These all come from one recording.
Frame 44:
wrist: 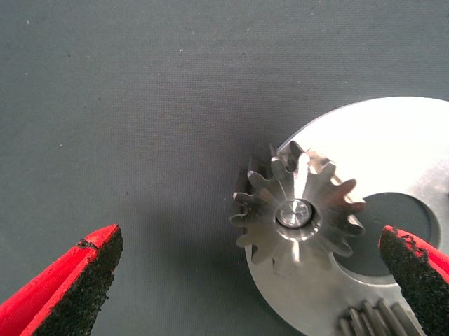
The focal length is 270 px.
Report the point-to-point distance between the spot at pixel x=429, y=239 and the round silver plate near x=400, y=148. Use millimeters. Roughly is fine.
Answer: 52
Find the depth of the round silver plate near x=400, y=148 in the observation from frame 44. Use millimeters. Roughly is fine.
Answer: 116
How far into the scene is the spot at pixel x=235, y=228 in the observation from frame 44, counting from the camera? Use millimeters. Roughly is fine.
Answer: 145
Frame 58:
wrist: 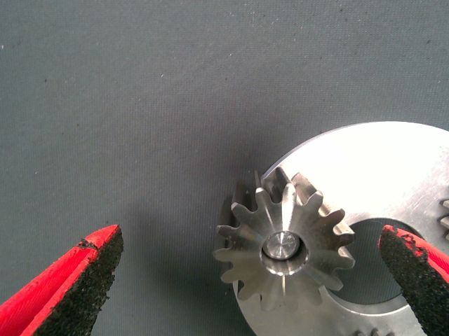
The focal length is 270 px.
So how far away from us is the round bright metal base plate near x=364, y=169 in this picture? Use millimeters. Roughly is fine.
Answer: 115
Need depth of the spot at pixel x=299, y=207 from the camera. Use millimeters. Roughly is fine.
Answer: 88
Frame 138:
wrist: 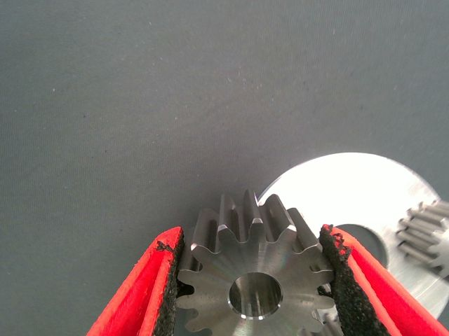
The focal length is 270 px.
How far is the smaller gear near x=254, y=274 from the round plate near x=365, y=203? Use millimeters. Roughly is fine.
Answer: 109
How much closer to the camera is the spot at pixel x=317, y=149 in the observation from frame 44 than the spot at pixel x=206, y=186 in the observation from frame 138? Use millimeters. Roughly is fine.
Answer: 52
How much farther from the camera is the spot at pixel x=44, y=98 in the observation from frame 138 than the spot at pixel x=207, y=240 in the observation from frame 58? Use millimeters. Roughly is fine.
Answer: 31
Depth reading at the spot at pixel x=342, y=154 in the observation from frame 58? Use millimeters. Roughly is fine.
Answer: 115
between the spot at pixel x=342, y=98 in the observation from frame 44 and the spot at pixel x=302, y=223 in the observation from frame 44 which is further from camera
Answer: spot at pixel x=342, y=98 in the observation from frame 44
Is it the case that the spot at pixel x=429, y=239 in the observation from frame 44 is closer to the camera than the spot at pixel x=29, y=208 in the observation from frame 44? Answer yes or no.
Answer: yes
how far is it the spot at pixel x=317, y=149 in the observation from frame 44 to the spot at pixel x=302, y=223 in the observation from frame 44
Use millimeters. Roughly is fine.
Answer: 37
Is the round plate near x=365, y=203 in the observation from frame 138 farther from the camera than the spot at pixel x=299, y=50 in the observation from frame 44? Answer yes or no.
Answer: yes
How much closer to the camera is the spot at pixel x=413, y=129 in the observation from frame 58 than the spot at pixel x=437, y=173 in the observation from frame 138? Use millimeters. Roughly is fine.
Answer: 61
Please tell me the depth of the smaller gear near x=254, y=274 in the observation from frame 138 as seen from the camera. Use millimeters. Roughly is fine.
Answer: 85
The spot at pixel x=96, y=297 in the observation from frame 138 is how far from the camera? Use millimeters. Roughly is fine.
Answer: 178
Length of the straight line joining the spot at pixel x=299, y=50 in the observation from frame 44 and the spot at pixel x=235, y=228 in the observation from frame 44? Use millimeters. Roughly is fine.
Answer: 94
